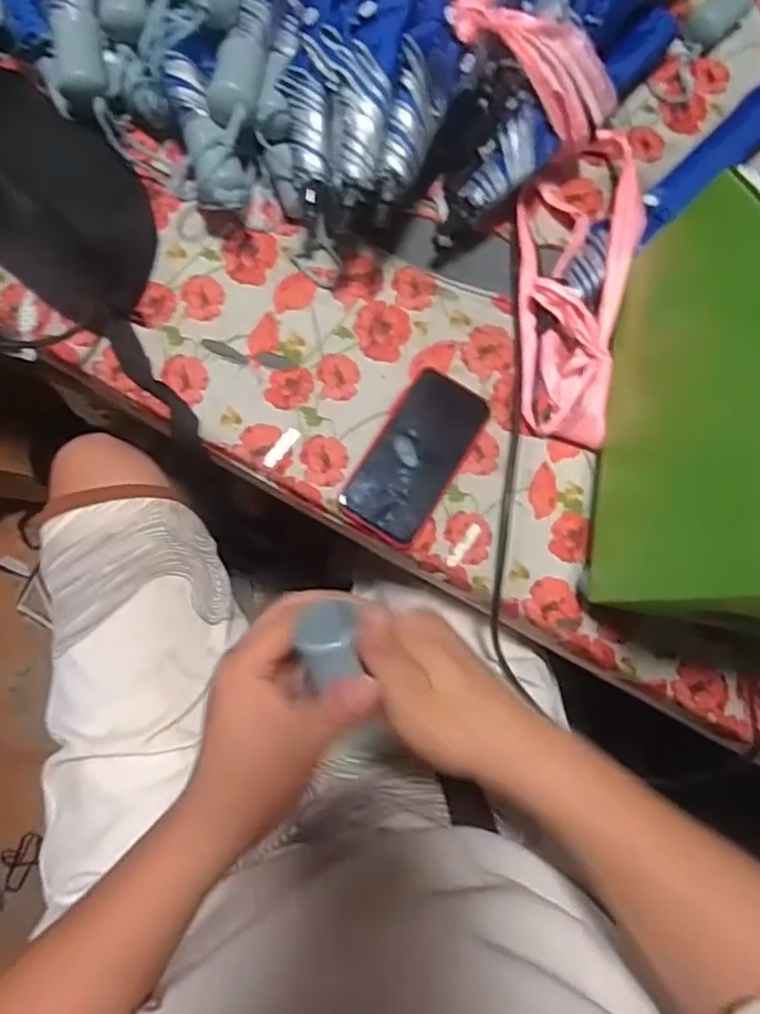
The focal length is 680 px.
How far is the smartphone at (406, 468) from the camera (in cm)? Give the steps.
Opposite edges: (459, 383), (369, 528)
True size across the line of sight ≈ 14.3 cm
Apparent size = √((459 − 369)² + (528 − 383)²) = 171 px
Depth = focal length × true size / apparent size = 680 × 14.3 / 171 = 56.9 cm
